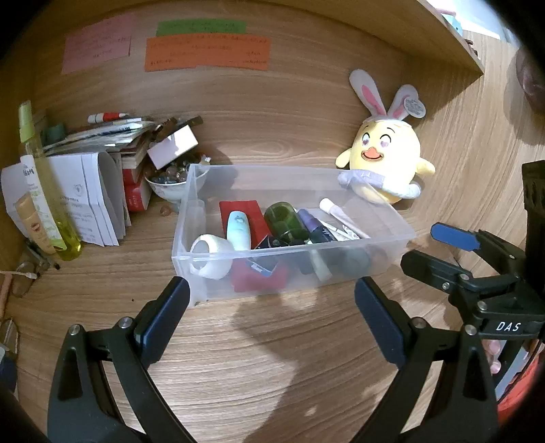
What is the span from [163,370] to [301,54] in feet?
1.574

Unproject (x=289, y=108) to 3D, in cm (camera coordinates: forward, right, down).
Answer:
(35.1, 3.2, -20.9)

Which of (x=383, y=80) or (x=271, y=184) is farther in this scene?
(x=383, y=80)

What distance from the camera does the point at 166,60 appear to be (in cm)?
23.0

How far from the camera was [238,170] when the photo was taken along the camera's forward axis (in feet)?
0.910

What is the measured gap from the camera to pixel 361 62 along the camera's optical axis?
312 millimetres

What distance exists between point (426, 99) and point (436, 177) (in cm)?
17.0

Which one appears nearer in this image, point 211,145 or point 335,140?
point 211,145

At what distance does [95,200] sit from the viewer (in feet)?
0.584

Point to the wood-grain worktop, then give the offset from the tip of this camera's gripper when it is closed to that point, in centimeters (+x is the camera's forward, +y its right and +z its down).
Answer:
[258, 357], offset (2.8, -1.2, 8.8)

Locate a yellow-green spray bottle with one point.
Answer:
(51, 200)

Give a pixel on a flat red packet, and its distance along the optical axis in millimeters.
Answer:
(253, 218), 264 millimeters

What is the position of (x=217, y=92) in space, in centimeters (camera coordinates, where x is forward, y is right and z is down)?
(29.6, -9.2, -21.4)

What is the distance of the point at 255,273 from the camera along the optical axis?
6.95 inches

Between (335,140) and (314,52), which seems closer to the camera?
(314,52)

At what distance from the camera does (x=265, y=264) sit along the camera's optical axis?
171 millimetres

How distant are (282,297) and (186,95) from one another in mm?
334

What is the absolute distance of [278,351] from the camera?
0.542 ft

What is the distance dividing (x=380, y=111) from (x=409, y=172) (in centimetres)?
14.2

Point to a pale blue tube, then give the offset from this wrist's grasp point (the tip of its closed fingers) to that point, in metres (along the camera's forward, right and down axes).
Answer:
[239,231], offset (0.082, -0.033, -0.023)

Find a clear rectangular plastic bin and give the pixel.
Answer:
(211,273)

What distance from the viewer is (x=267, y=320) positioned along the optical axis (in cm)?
19.1

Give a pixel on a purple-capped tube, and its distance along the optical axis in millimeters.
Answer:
(314,227), 256 millimeters
